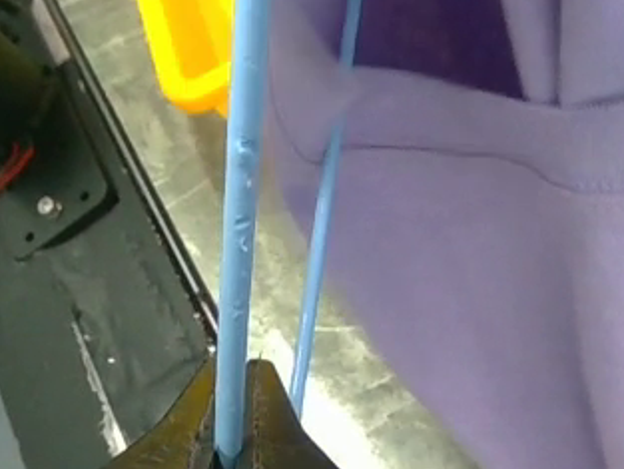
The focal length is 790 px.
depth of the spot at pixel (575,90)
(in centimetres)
about 16 cm
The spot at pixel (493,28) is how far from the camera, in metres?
about 0.18 m
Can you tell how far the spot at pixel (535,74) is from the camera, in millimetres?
about 157 mm
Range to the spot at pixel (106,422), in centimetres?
about 38 cm
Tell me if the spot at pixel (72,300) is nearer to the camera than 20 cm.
no
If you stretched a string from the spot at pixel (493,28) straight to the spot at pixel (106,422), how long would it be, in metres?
about 0.28 m
